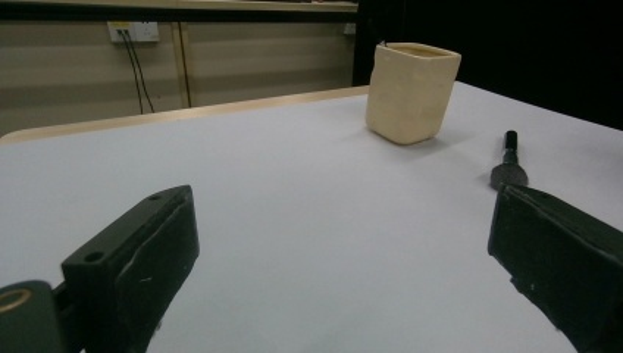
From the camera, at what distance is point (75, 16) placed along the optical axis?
824mm

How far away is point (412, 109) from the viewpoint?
0.372 m

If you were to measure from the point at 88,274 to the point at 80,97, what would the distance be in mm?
1493

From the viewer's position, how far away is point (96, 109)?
1.278 m

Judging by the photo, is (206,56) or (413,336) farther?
(206,56)

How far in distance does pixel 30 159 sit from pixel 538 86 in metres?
1.099

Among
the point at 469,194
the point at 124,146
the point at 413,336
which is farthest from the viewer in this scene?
the point at 124,146

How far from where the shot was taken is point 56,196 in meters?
0.270

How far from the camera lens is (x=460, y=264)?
0.237m

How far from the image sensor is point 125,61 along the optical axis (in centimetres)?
125.8

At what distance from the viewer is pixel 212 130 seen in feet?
1.327

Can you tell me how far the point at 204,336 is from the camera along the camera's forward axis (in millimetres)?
177

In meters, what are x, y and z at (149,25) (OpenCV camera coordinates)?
(-0.641, -0.596, 1.246)

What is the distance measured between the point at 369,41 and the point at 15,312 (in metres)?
1.595

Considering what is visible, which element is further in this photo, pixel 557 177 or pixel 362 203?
pixel 557 177

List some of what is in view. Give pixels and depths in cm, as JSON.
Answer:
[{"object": "cream square cup", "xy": [412, 91], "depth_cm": 36.1}, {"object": "black-handled makeup brush", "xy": [509, 162], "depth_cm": 34.0}]

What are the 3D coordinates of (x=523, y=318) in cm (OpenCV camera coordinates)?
(13.4, 9.0, 20.1)

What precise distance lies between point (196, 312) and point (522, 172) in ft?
1.042
